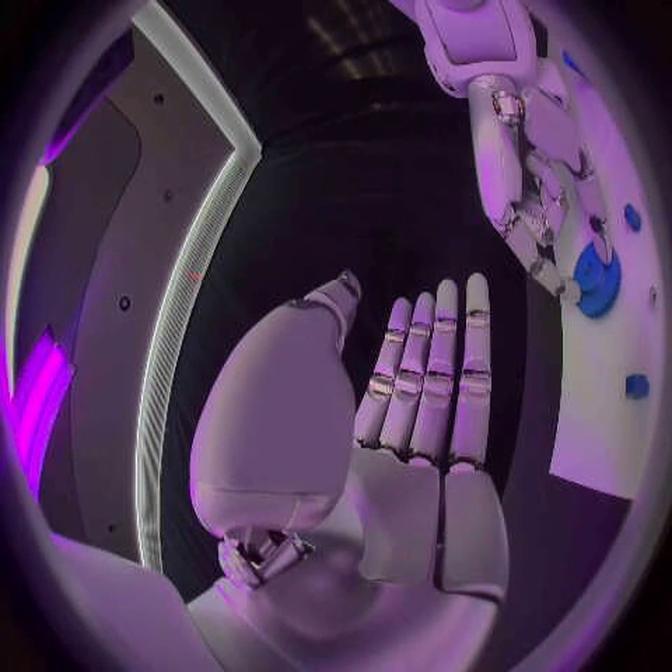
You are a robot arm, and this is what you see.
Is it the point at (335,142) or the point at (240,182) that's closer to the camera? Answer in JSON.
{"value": "point at (335,142)"}
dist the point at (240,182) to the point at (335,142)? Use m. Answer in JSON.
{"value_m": 0.74}
